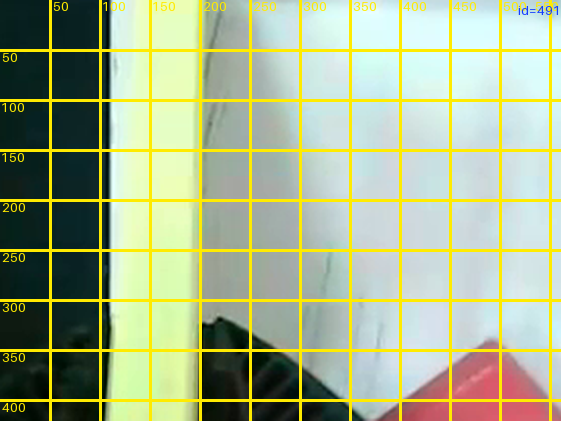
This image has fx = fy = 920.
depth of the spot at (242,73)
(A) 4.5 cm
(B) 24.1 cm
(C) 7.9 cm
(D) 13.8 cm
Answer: (D) 13.8 cm
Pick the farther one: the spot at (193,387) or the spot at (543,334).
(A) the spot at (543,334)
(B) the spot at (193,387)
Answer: (A) the spot at (543,334)
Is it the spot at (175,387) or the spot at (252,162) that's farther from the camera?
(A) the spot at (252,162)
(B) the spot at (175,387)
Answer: (A) the spot at (252,162)
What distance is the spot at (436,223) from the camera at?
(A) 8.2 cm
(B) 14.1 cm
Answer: (B) 14.1 cm
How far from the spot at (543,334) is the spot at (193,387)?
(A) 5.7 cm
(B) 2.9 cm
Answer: (A) 5.7 cm
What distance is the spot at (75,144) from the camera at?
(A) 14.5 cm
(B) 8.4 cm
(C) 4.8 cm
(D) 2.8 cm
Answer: (A) 14.5 cm
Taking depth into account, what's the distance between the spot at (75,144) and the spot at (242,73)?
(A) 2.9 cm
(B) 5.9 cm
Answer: (A) 2.9 cm
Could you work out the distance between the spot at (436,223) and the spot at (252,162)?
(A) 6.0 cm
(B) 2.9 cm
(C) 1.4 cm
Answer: (B) 2.9 cm
